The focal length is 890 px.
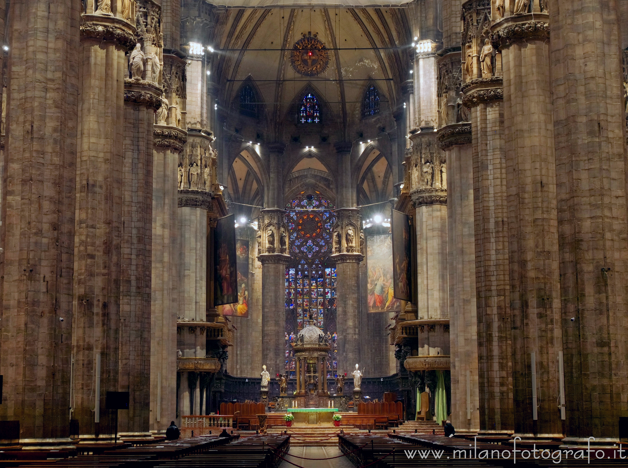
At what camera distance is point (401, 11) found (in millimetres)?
56938

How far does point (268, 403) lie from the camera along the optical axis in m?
57.9

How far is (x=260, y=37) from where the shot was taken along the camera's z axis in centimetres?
6450

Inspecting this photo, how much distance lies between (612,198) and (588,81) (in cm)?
247

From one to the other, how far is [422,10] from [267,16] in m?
17.6

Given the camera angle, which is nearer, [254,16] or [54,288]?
[54,288]

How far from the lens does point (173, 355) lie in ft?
125

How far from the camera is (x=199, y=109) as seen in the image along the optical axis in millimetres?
46312

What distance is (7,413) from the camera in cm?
1808

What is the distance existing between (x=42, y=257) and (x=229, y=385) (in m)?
43.8

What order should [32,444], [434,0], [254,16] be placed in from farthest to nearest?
1. [254,16]
2. [434,0]
3. [32,444]

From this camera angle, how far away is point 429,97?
4672 centimetres

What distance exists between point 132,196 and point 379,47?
37.8 meters

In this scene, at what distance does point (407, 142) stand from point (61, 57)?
38558mm

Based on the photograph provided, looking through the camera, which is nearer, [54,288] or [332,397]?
[54,288]

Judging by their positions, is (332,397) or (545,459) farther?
(332,397)

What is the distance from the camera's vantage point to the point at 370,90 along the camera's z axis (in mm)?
67625

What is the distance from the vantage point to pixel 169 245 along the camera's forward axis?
37.4 meters

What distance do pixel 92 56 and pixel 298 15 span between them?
41413mm

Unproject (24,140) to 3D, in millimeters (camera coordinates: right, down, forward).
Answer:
(-6164, -1984, 19016)

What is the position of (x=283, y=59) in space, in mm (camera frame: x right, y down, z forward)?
(-2298, -13142, 67375)

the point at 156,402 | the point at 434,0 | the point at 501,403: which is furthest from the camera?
the point at 434,0

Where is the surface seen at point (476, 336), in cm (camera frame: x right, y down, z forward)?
(626, 397, 3450)
